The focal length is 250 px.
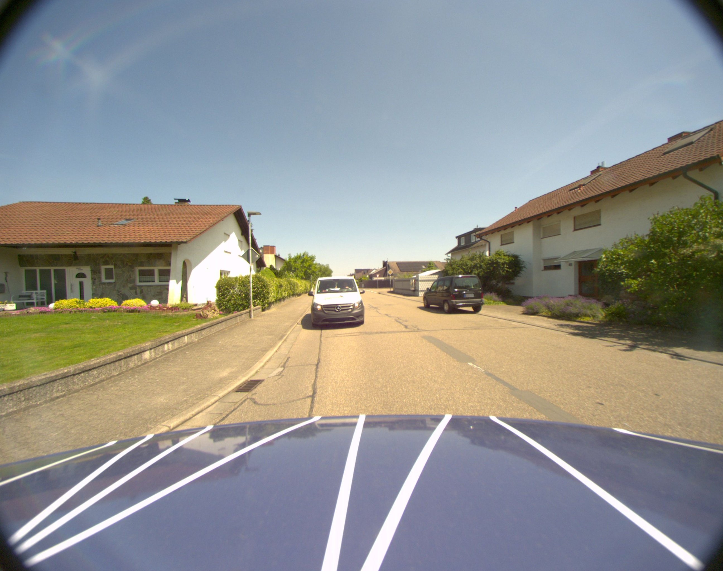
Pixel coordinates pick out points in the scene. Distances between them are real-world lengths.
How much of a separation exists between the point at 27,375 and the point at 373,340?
24.2 feet

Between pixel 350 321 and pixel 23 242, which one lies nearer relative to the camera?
pixel 350 321

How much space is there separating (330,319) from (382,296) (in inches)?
830

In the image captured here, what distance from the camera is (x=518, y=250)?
18161mm

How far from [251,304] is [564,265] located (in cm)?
1768

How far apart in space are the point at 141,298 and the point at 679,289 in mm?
21307

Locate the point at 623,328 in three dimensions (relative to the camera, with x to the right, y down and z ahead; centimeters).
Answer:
(788, 121, 768)

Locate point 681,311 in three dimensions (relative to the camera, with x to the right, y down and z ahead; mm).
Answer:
(8230, 609, 6550)

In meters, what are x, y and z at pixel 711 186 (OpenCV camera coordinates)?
(12.81, -3.73, 9.32)

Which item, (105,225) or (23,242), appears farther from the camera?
(105,225)

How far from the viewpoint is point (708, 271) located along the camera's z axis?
5.42m

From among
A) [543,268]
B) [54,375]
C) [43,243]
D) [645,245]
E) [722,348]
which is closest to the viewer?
[54,375]

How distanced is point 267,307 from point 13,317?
31.6 ft

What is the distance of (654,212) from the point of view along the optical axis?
11.0m

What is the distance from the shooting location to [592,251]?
1367 cm

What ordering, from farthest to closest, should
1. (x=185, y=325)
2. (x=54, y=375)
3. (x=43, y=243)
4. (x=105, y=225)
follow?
(x=105, y=225) → (x=43, y=243) → (x=185, y=325) → (x=54, y=375)

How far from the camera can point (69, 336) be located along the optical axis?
7972 mm

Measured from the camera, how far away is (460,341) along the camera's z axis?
699 cm

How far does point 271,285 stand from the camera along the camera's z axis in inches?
563

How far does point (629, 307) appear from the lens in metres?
8.73

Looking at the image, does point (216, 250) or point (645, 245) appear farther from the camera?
point (216, 250)

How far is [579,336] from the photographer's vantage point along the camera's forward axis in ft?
24.0

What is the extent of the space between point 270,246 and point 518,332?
160 feet
